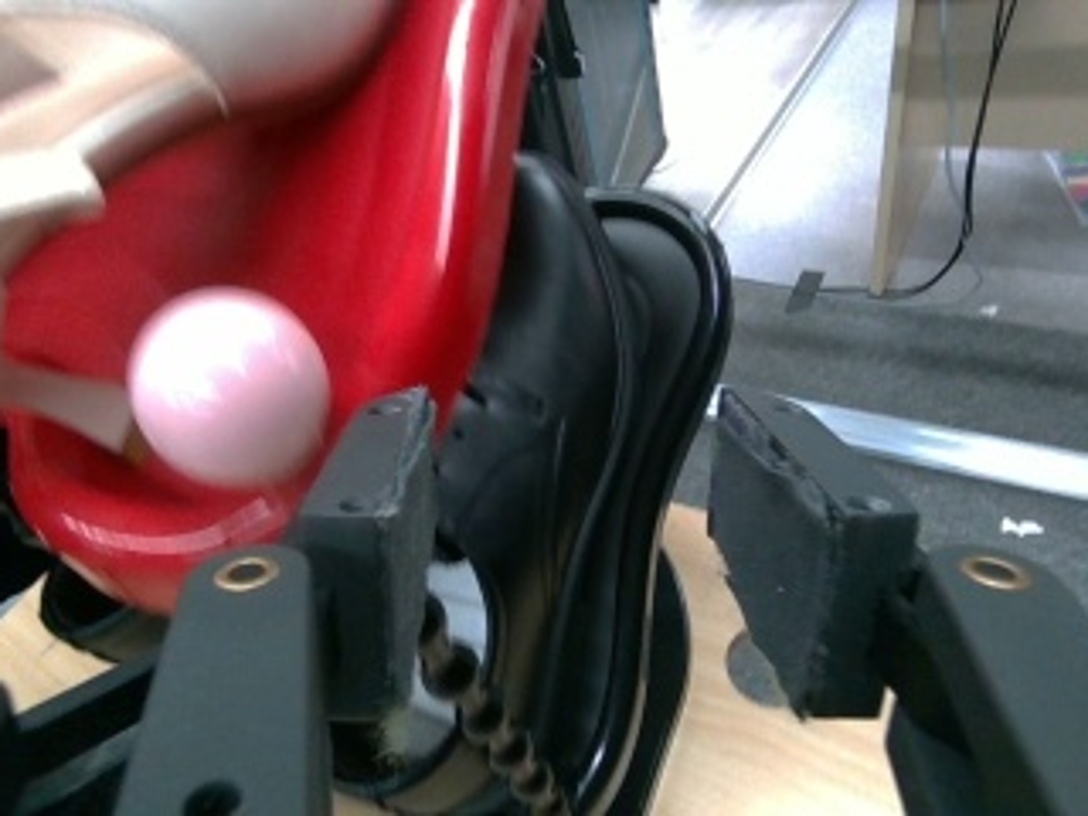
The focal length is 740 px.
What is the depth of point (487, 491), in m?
0.26
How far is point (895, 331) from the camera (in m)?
1.45
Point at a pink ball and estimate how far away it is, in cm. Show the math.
Position in the image: (229, 382)
Endpoints: (130, 385), (328, 385)
Span in pixels = 328 − 130 = 198 px
True span ≈ 3.0 cm
Depth = focal length × true span ÷ span in pixels = 740 × 3.0 ÷ 198 = 11.2 cm
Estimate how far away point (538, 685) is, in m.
0.27
